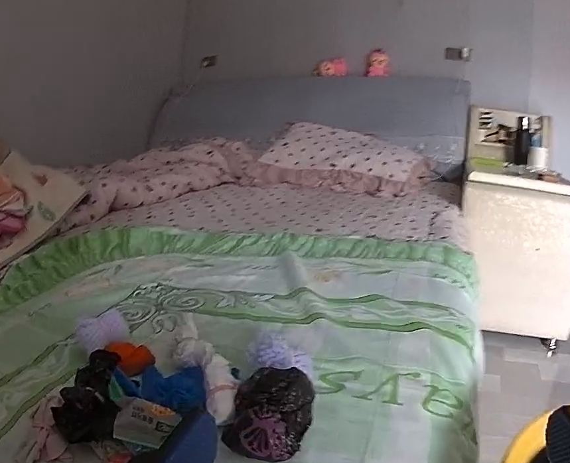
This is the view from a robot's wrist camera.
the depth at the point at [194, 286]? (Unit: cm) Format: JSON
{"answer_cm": 72.5}

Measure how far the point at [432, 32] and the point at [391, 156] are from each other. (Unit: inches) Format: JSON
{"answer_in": 41.0}

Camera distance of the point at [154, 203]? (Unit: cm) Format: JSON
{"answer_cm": 161.0}

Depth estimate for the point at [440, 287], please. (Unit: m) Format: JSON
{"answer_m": 0.636}

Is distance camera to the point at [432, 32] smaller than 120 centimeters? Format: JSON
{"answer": false}

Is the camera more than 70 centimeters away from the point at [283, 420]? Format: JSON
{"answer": false}

